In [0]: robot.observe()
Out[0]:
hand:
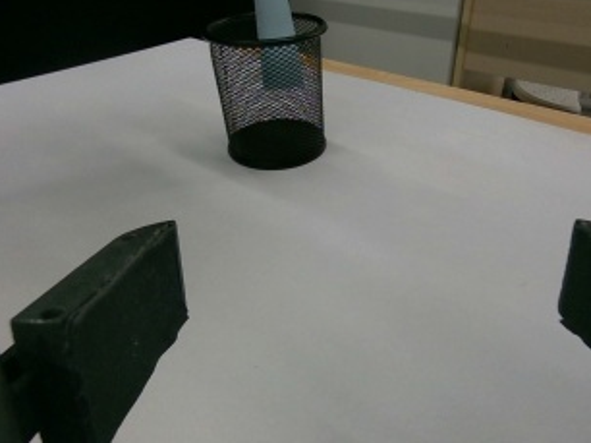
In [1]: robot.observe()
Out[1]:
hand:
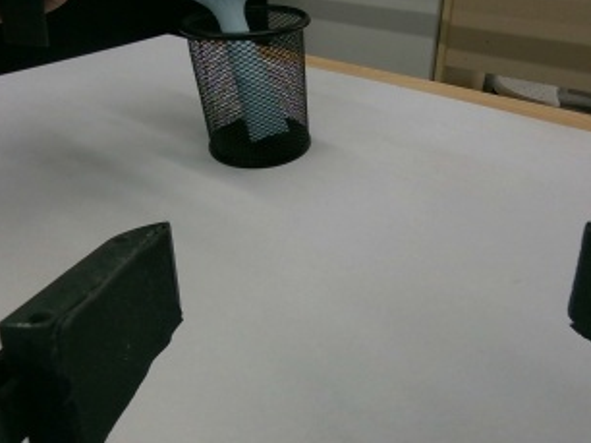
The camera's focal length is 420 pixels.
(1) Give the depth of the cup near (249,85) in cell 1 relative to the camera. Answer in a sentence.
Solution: I'd estimate 0.28 m.
